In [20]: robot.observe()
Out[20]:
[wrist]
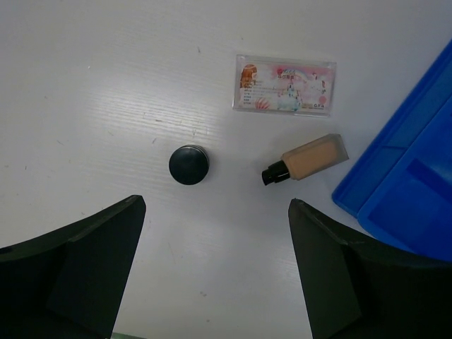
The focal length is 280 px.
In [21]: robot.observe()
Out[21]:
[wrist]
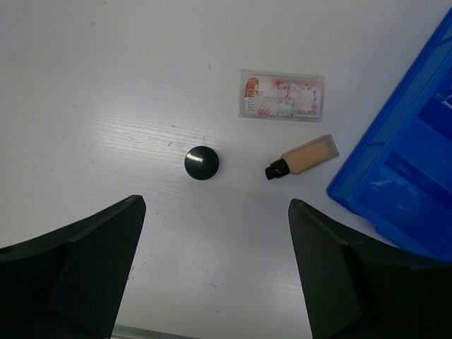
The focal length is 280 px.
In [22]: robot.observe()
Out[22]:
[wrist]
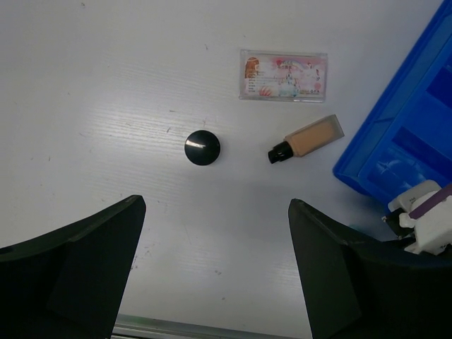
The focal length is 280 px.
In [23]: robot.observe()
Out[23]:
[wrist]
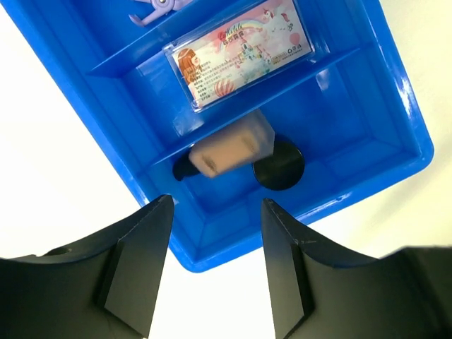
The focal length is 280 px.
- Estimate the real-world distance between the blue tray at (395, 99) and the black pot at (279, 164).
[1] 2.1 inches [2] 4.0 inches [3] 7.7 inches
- [2] 4.0 inches
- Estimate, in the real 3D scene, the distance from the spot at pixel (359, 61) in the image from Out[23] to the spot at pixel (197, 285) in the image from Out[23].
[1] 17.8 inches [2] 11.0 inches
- [2] 11.0 inches
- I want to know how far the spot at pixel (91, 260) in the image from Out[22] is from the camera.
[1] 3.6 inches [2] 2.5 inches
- [1] 3.6 inches
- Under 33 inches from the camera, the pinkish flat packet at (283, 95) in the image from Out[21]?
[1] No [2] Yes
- [2] Yes
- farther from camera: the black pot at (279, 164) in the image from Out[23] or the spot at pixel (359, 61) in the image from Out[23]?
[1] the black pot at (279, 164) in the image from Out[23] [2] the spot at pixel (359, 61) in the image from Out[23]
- [1] the black pot at (279, 164) in the image from Out[23]
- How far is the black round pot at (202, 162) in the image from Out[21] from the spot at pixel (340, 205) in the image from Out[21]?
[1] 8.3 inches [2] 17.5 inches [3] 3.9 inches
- [1] 8.3 inches
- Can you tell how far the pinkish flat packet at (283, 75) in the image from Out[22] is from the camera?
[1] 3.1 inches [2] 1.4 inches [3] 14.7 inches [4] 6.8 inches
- [3] 14.7 inches
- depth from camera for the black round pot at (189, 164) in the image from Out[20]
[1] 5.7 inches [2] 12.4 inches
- [2] 12.4 inches
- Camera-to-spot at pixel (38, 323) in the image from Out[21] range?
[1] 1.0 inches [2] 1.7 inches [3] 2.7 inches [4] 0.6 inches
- [3] 2.7 inches
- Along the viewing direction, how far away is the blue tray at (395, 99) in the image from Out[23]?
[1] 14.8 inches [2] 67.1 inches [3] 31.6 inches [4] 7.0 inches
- [4] 7.0 inches
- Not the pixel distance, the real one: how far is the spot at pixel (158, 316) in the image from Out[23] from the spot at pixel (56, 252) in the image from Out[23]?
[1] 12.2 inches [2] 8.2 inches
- [1] 12.2 inches
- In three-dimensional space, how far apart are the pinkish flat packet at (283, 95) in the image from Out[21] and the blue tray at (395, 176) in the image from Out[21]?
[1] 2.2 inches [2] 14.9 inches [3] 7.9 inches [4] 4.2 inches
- [3] 7.9 inches
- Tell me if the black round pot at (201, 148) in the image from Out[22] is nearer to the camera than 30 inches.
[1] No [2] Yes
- [2] Yes
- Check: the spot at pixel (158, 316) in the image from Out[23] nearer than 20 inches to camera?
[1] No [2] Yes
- [2] Yes
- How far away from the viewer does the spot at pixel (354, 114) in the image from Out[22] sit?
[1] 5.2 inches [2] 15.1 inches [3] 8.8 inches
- [2] 15.1 inches
